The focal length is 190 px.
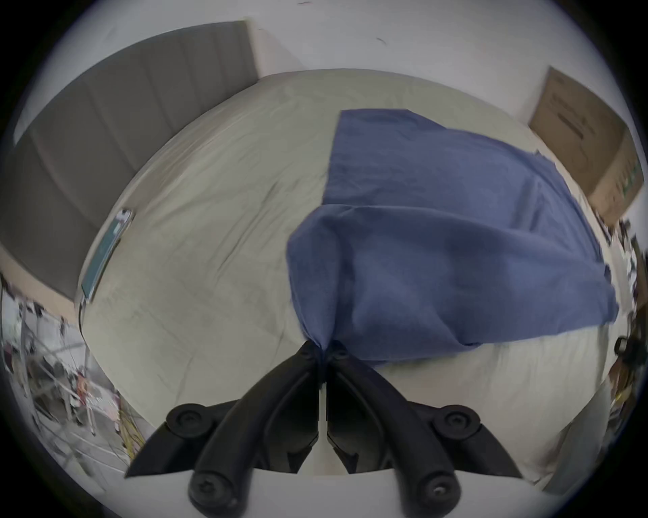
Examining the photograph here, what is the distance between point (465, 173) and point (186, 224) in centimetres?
34.4

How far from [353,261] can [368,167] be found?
121 mm

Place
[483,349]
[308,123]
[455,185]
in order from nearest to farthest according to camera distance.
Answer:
[483,349] → [455,185] → [308,123]

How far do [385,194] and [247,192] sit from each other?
0.474 ft

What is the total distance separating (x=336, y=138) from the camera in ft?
0.754

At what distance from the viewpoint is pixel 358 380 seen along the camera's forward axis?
0.066 m

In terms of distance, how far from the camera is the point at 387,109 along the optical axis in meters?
0.279

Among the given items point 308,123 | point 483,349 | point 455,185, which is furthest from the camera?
point 308,123

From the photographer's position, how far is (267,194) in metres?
0.185

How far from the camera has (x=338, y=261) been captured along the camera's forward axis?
139 millimetres

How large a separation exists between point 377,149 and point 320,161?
0.251ft

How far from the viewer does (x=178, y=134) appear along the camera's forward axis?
351 mm

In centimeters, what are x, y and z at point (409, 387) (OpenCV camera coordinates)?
(6.0, 9.0, 10.7)

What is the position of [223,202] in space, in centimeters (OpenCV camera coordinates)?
(-11.1, -6.4, 18.7)

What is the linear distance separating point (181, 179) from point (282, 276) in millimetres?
243

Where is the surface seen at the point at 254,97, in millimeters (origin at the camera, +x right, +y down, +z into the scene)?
(-199, -463, 393)

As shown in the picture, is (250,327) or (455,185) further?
(455,185)

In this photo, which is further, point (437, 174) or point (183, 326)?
point (437, 174)

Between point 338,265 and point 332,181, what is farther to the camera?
point 332,181

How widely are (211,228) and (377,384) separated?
19.1cm

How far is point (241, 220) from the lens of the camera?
6.76 inches

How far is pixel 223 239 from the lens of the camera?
163 millimetres

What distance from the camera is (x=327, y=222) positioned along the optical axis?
0.493ft
